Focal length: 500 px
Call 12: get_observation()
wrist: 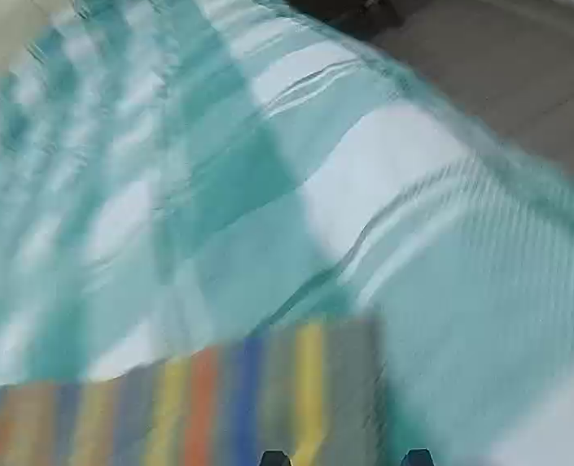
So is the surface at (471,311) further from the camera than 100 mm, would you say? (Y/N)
Y

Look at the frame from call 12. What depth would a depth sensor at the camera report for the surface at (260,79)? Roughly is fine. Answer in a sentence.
The camera's distance to the surface at (260,79) comes out to 384 mm.

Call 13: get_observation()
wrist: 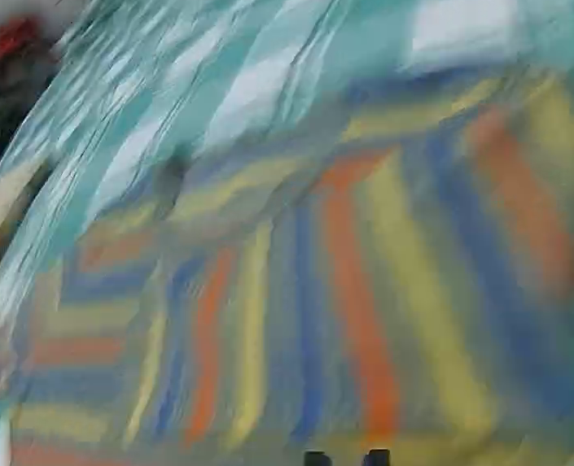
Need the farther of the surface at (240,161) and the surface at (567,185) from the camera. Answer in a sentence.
In this photo, of the surface at (240,161) and the surface at (567,185), the more distant one is the surface at (240,161).

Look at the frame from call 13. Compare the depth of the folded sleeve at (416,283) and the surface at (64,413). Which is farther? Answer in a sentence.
Of the folded sleeve at (416,283) and the surface at (64,413), the more remote from the camera is the surface at (64,413).

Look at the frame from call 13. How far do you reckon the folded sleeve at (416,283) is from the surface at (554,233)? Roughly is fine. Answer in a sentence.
Going straight from the folded sleeve at (416,283) to the surface at (554,233) covers 57 mm.

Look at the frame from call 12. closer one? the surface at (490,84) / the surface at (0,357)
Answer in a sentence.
In the depth comparison of the surface at (490,84) and the surface at (0,357), the closer one is the surface at (0,357).

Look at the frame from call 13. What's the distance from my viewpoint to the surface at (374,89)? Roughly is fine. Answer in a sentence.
In camera coordinates, the surface at (374,89) has a depth of 292 mm.

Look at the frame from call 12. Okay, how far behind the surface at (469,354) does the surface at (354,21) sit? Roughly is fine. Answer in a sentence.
The depth gap between the surface at (469,354) and the farther surface at (354,21) is 1315 mm.

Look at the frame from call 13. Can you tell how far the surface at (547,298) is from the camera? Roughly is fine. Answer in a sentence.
The surface at (547,298) appears at a camera distance of 152 mm.

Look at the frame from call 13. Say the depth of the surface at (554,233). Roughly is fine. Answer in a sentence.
The range from the camera to the surface at (554,233) is 165 mm.

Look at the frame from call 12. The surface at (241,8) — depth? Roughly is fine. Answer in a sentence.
The surface at (241,8) has a depth from the camera of 660 mm.

